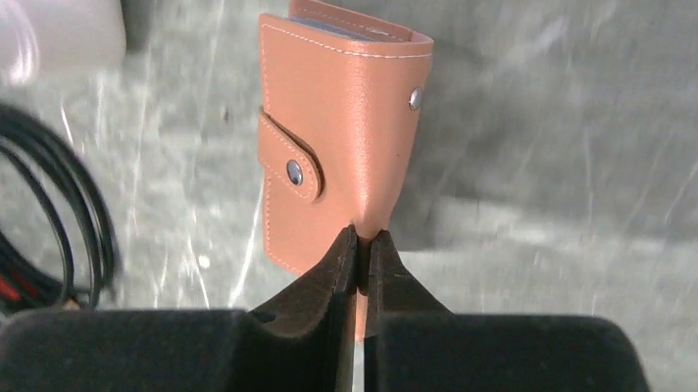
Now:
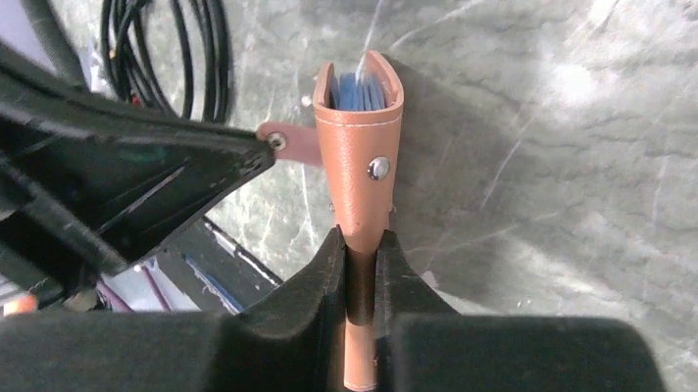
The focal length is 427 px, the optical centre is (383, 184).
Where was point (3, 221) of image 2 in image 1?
out of view
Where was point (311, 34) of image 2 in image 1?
[199, 212]
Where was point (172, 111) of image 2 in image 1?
[38, 272]
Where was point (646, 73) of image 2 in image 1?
[459, 245]
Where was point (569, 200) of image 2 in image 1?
hidden
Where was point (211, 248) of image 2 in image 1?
hidden
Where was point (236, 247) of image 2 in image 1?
hidden
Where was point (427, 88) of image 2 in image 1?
hidden
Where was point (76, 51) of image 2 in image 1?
out of view
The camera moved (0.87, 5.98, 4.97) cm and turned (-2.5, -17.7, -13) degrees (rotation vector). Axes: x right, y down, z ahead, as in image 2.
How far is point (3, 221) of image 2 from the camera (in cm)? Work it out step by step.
In image 1: out of view, so can't triangulate
Estimated depth ≈ 15.0 cm
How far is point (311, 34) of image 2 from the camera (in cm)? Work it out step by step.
In image 1: (199, 212)
Lens distortion: small
Without the rotation = (199, 212) rotated by (2.5, 17.7, 13) degrees = (341, 167)
Shift in y = 167 − 34 = 133 px
Pixels from centre = 167 − 184 = -17 px
Depth = (focal length × move down − pixels from centre × move ahead) / shift = (427 × 5.98 − (-17) × 4.97) / 133 = (2553.46 − (-84.49)) / 133 = 2637.95 / 133 = 19.8 cm
